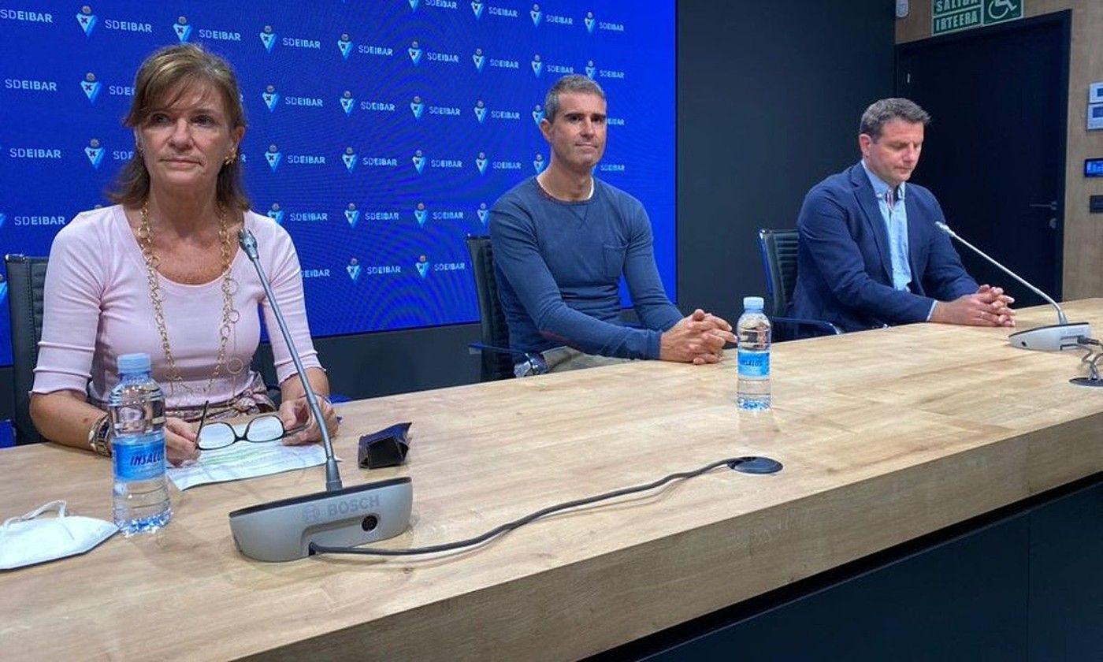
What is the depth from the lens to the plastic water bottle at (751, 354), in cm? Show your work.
Edge pixels: (753, 296), (753, 411)
Actual span parallel to the image plane ≈ 19.8 cm
Apparent span = 411 − 296 = 115 px
Focal length ≈ 860 px
Distance from the camera = focal length × actual span / apparent span = 860 × 19.8 / 115 = 148.1 cm
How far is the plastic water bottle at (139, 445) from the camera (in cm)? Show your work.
Edge pixels: (133, 353), (143, 533)
Actual span parallel to the image plane ≈ 19.7 cm
Apparent span = √((143 − 133)² + (533 − 353)²) = 180 px
Distance from the camera = focal length × actual span / apparent span = 860 × 19.7 / 180 = 94.1 cm
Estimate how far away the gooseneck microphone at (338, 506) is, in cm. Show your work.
Edge pixels: (254, 236), (240, 551)
Actual span parallel to the image plane ≈ 31.2 cm
Apparent span = √((254 − 240)² + (551 − 236)²) = 315 px
Distance from the camera = focal length × actual span / apparent span = 860 × 31.2 / 315 = 85.2 cm
